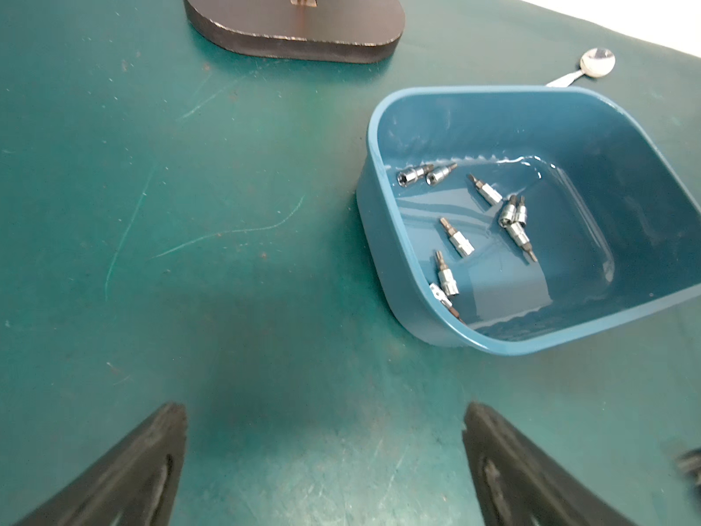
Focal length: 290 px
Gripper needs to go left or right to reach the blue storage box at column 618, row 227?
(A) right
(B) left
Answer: A
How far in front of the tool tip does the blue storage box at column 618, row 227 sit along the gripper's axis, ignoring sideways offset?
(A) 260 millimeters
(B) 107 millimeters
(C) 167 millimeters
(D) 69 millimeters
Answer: C
